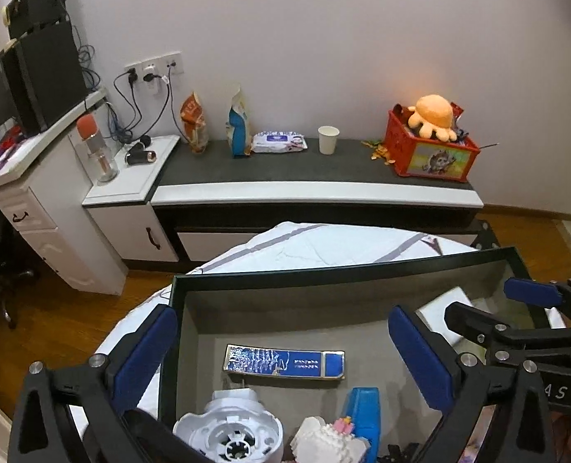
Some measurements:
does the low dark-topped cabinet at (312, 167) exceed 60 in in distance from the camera no
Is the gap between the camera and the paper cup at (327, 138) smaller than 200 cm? yes
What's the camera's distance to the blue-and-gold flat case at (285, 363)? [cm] 14.9 cm
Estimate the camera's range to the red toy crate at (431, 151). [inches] 28.9 in
